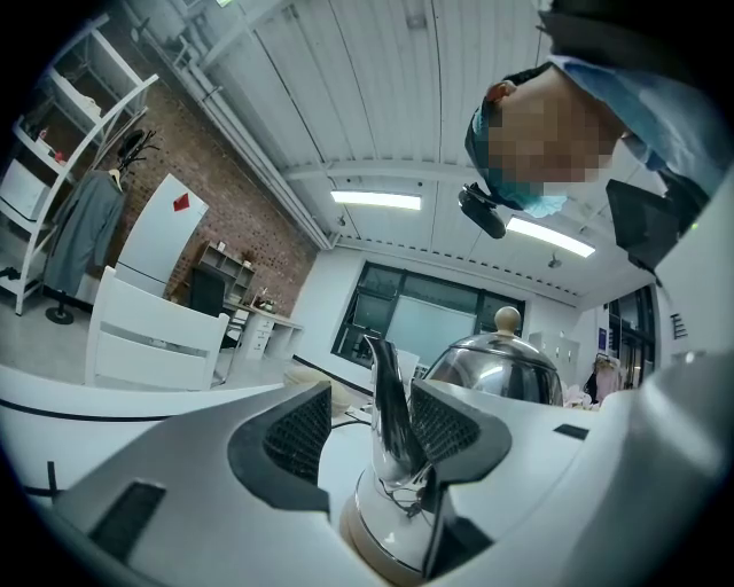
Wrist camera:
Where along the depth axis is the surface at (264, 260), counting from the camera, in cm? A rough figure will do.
264
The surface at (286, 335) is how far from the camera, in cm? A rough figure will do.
286
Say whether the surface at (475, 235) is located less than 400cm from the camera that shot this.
Yep
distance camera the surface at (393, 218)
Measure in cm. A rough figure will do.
271
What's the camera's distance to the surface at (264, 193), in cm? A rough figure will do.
223
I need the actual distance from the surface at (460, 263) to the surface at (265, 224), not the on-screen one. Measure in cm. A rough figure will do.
352
